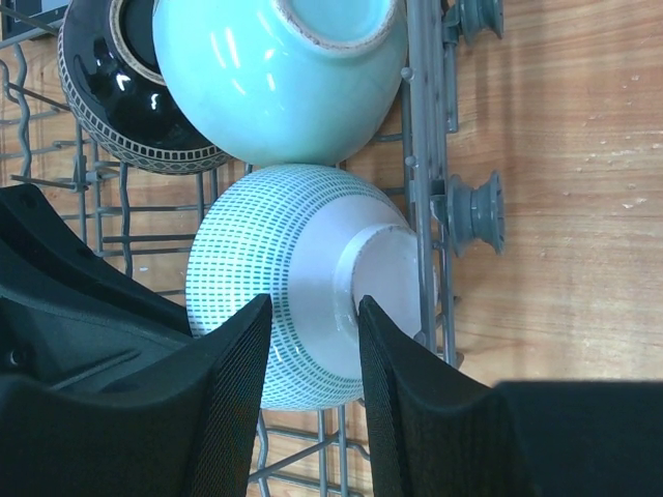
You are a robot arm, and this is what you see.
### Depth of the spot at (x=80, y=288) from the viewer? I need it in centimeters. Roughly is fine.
About 17 centimeters from the camera.

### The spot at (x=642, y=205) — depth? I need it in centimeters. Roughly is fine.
20 centimeters from the camera.

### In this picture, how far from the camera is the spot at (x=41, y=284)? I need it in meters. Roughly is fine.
It's about 0.16 meters away.

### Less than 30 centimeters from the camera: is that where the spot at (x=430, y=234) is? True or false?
true

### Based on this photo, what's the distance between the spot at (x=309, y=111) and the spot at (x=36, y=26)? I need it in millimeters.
About 294 millimeters.

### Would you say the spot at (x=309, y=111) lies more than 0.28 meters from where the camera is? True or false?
false

